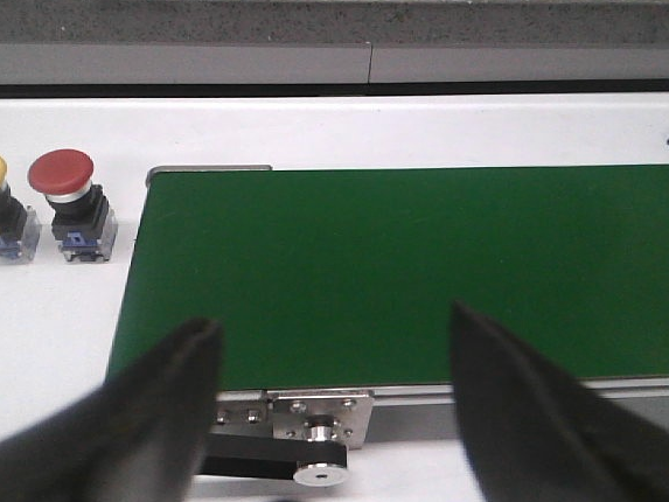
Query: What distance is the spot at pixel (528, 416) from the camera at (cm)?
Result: 7.7
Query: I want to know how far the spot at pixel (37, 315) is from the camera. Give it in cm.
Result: 37.6
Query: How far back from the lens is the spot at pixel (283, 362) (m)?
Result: 0.286
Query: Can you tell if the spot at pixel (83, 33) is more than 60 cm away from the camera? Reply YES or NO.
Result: NO
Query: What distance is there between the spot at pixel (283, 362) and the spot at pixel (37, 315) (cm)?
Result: 18.8
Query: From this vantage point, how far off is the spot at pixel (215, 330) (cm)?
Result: 10.4
